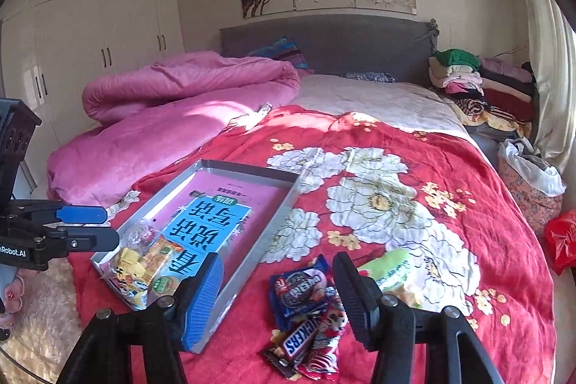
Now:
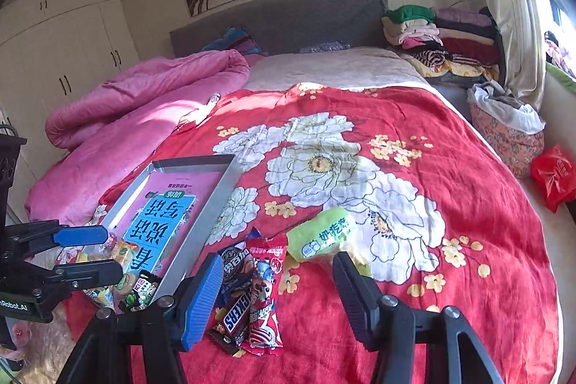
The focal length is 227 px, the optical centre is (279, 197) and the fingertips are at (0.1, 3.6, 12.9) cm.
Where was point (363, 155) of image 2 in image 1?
[418, 201]
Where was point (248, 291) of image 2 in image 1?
[314, 318]
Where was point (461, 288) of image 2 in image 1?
[487, 333]
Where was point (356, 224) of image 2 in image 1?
[414, 267]
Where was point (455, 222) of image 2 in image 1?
[488, 276]
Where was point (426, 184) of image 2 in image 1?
[470, 239]
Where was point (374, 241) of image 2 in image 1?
[426, 285]
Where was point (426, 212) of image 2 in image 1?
[468, 264]
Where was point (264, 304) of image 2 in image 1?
[336, 333]
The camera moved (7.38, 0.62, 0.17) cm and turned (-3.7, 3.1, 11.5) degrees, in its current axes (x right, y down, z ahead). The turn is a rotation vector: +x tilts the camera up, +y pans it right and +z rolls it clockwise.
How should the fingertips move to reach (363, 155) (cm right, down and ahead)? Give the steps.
In image 1: (418, 201)
Lens distortion: too large to triangulate
Depth by eye ≈ 31.5 cm
Right of the camera ≈ 12.4 cm
Down from the camera ≈ -6.2 cm
Offset = (right, down, depth) - fingertips = (12.4, -6.2, 31.5) - (0.1, 3.6, 12.9) = (12.3, -9.8, 18.6) cm
Would the fingertips close on that exact spot? no
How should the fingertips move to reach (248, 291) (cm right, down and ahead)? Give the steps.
In image 1: (314, 318)
Lens distortion: too large to triangulate
Depth by eye ≈ 20.4 cm
Right of the camera ≈ -3.0 cm
Down from the camera ≈ 9.0 cm
Offset = (right, down, depth) - fingertips = (-3.0, 9.0, 20.4) - (0.1, 3.6, 12.9) = (-3.1, 5.4, 7.5) cm
Would the fingertips close on that exact spot? no
